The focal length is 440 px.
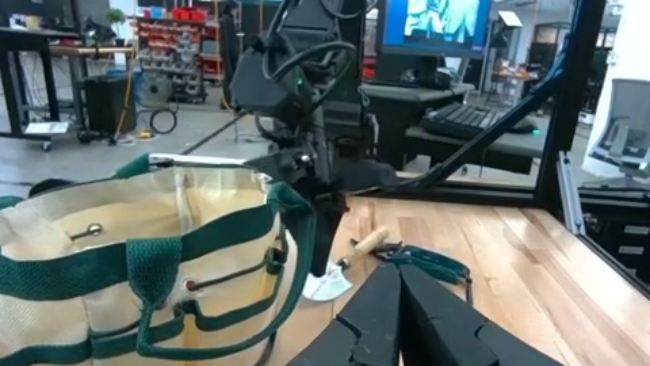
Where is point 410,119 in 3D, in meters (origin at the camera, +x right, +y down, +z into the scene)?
(0.209, -0.151, 1.056)

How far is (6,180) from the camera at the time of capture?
8.519 feet

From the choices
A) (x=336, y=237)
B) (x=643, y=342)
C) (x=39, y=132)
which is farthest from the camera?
(x=39, y=132)

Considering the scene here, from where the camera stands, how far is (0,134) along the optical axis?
3223mm

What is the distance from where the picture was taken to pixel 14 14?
126.06 inches

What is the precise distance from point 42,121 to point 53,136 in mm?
269

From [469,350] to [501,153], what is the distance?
854mm

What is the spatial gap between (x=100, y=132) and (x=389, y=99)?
317.1 cm

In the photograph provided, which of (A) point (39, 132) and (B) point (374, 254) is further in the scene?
(A) point (39, 132)

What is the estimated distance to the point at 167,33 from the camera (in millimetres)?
4052

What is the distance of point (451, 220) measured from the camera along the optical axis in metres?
0.64

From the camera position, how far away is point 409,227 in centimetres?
61.2

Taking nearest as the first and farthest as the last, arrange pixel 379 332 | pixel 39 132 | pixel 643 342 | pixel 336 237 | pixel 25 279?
pixel 379 332 < pixel 25 279 < pixel 643 342 < pixel 336 237 < pixel 39 132

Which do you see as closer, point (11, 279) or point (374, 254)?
point (11, 279)

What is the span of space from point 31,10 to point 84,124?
82.7 centimetres

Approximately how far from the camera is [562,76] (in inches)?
26.08

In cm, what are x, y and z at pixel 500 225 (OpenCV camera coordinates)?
(26.0, 6.3, 62.9)

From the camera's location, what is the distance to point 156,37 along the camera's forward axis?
158.94 inches

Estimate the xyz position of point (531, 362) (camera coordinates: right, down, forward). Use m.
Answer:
(0.029, 0.025, 0.057)

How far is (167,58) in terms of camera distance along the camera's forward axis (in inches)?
161.37

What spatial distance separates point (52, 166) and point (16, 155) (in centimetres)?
34.2

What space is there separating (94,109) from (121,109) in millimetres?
189

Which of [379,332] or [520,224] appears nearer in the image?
[379,332]
